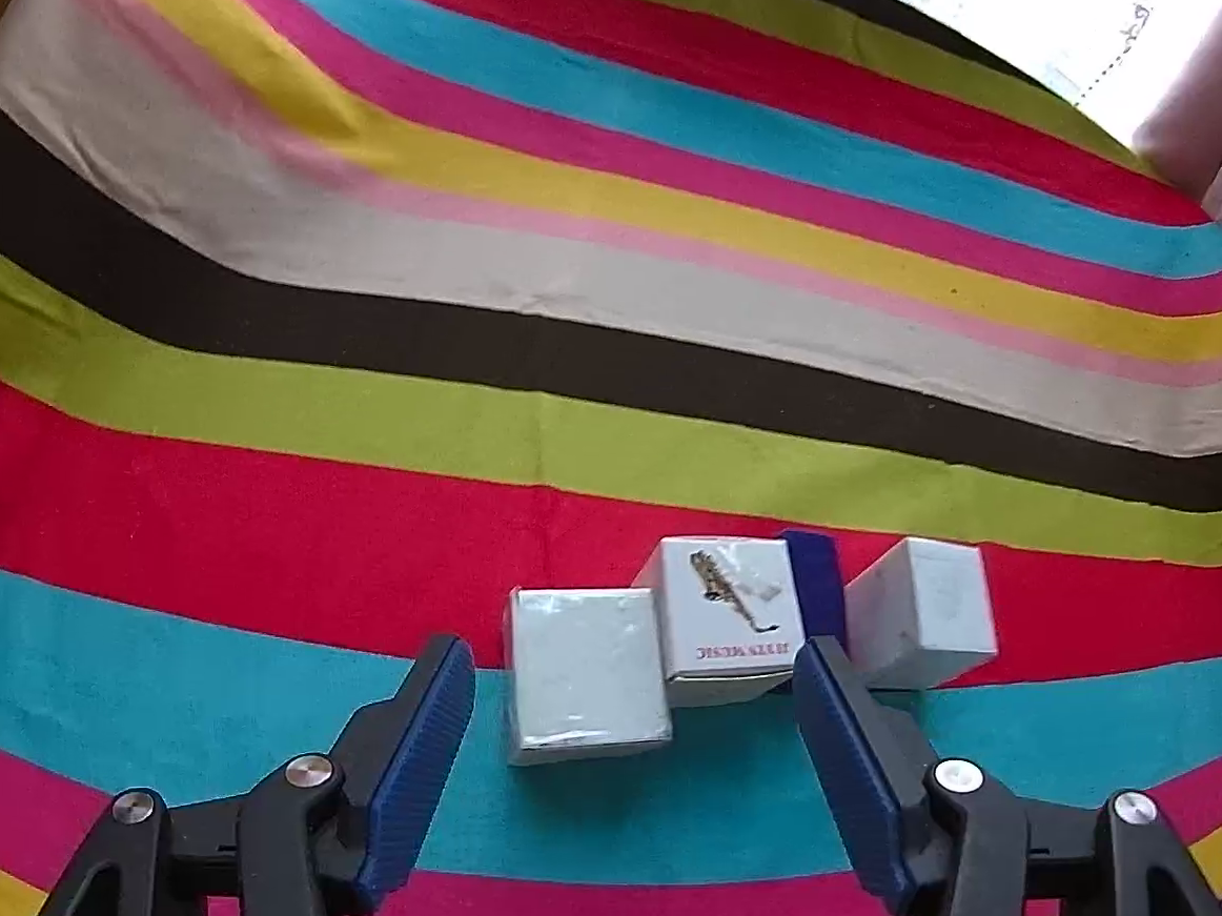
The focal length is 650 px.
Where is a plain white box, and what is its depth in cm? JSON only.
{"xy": [586, 678], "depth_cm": 15.9}
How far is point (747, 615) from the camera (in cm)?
17.2
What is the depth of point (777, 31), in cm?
38.5
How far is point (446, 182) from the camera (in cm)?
30.4
